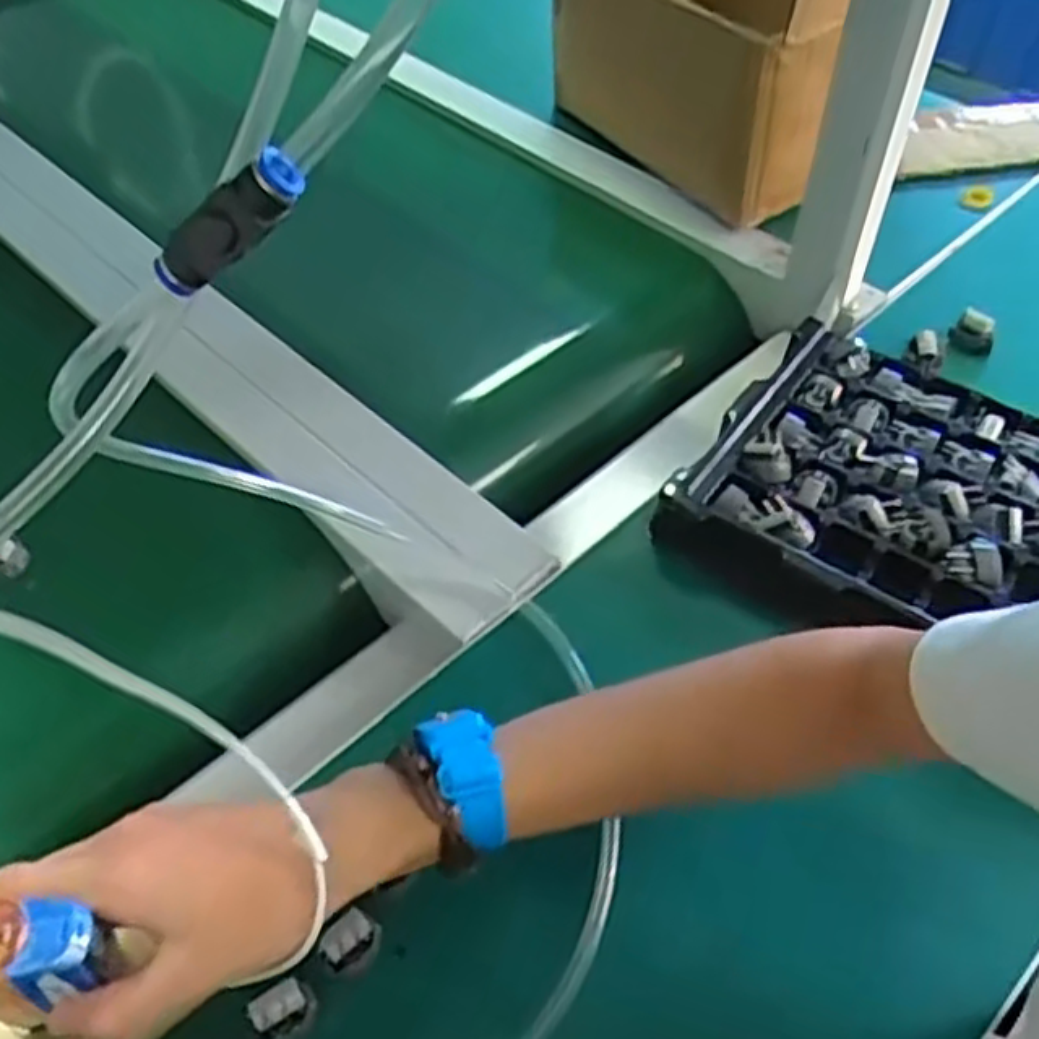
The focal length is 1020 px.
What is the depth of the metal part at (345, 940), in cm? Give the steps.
Edge pixels: (326, 966), (374, 919)
True size ≈ 2.9 cm
Size in pixels = √((374 − 326)² + (966 − 919)²) = 67 px
Depth = focal length × true size ÷ size in pixels = 1020 × 2.9 ÷ 67 = 44.1 cm
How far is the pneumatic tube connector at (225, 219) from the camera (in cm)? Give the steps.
Edge pixels: (169, 276), (295, 166)
True size ≈ 4.3 cm
Size in pixels = √((295 − 169)² + (276 − 166)²) = 167 px
Depth = focal length × true size ÷ size in pixels = 1020 × 4.3 ÷ 167 = 26.3 cm
